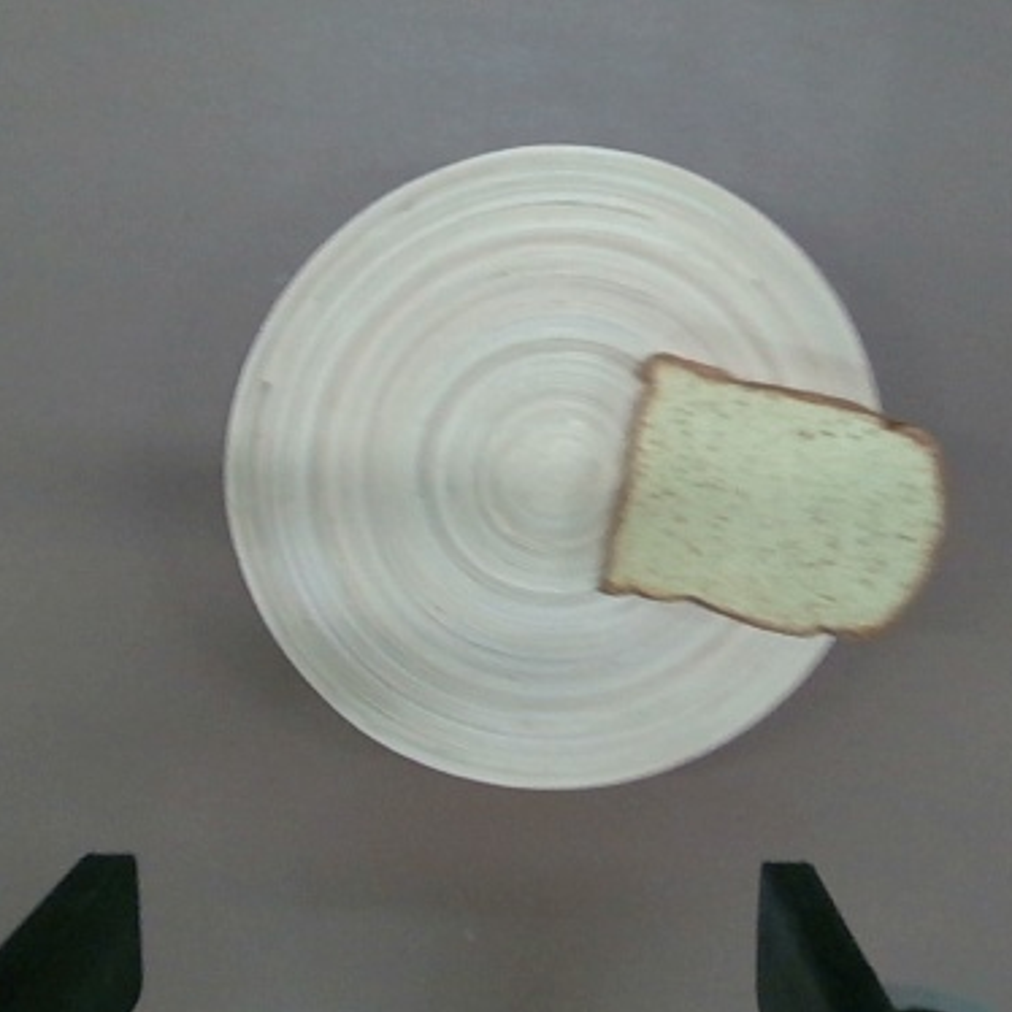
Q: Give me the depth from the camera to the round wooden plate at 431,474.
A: 50.5 cm
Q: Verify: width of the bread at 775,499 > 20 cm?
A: no
